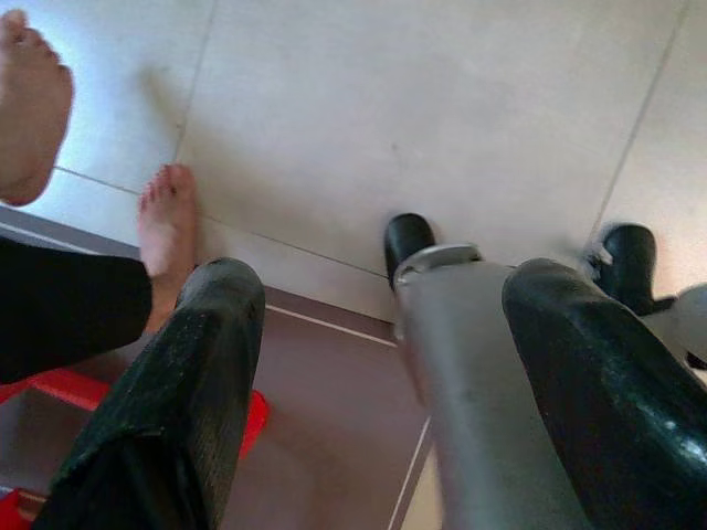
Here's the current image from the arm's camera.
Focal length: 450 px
I'd like the distance from the camera to the point at <350, 262>. -> Approximately 651 millimeters.
How far from the camera would you say the point at <295, 281> is? -> Approximately 667 millimeters.
Less than 300 millimeters between the lens and the point at <308, 122>? Reply YES or NO. -> NO.
How far back from the lens is the point at <137, 320>? -> Approximately 518 millimeters.
